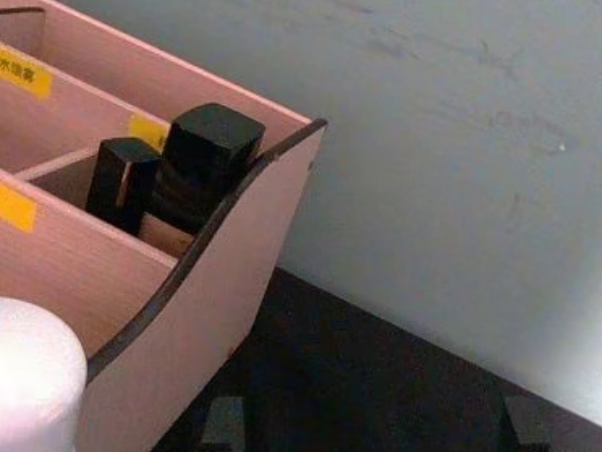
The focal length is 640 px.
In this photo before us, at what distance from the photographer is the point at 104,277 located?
24.2 cm

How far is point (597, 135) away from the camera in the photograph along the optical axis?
361 millimetres

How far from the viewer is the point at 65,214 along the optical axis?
238mm

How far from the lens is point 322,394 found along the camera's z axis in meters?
0.348

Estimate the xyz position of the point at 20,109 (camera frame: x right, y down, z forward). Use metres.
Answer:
(-0.131, -0.055, 0.305)

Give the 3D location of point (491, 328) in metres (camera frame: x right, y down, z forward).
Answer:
(0.129, 0.069, 0.427)

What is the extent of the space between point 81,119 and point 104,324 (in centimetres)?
10.0

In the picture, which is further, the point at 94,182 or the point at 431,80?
the point at 431,80

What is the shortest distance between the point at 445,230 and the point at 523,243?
0.050m

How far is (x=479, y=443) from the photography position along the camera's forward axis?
354 mm

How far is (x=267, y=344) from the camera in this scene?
371 mm

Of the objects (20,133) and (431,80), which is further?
(431,80)

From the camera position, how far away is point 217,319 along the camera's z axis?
0.956 ft

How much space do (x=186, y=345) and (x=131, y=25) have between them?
26.1cm

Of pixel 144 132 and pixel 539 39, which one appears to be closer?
pixel 144 132

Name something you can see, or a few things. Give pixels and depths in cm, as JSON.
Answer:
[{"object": "tiered storage box", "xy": [225, 264], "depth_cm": 26.4}, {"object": "black bench", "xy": [369, 384], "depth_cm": 36.8}]

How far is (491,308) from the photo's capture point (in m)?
0.422

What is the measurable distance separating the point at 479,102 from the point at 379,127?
64mm
